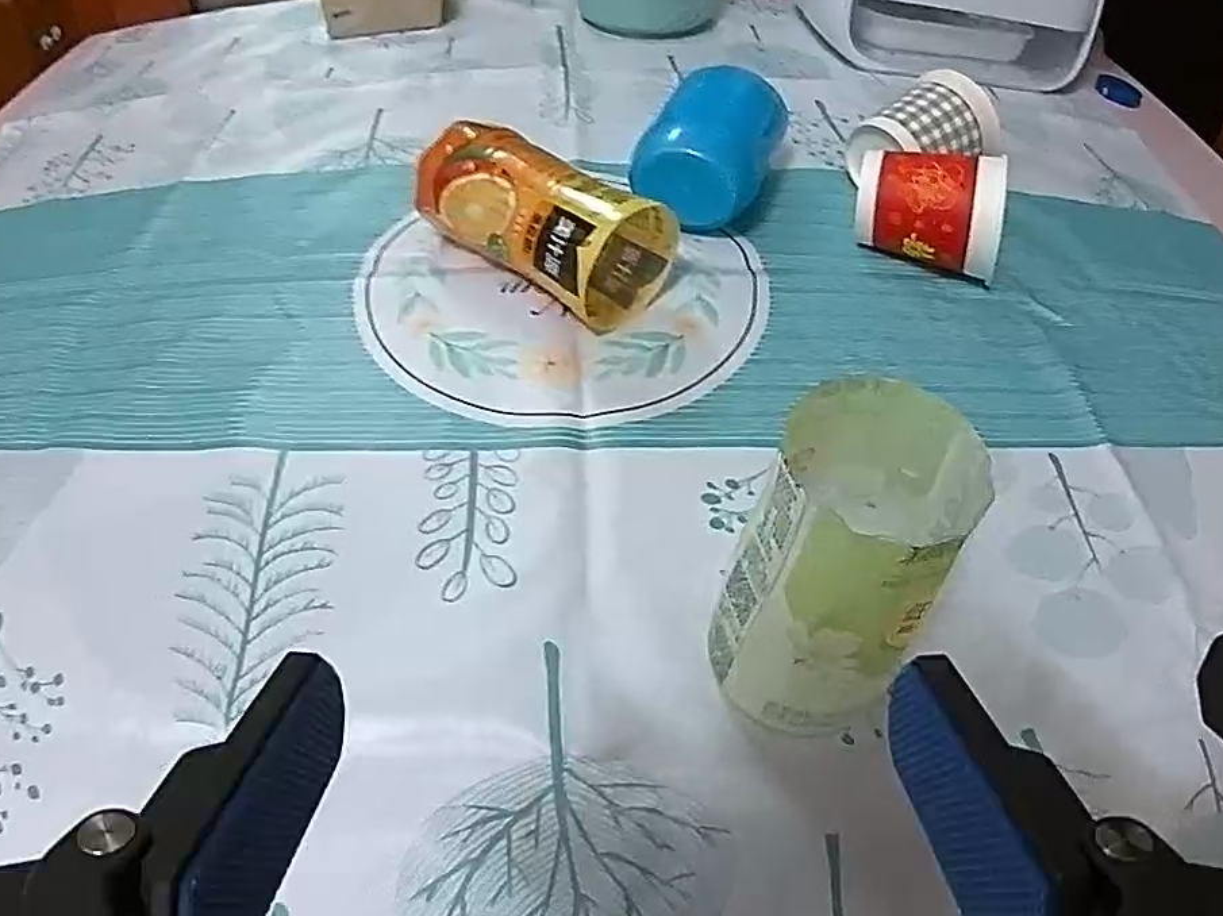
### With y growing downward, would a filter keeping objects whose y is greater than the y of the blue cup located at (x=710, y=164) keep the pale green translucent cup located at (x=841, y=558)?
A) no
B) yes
B

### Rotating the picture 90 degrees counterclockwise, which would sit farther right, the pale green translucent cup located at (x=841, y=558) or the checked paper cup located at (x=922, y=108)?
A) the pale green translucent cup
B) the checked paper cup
A

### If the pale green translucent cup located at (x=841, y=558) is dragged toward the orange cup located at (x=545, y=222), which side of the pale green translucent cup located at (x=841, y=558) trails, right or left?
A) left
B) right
B

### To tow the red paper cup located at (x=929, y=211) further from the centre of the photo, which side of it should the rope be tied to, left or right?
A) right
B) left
A

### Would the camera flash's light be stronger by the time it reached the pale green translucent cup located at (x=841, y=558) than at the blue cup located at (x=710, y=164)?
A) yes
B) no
A

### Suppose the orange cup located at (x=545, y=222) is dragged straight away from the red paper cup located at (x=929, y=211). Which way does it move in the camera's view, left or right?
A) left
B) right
A

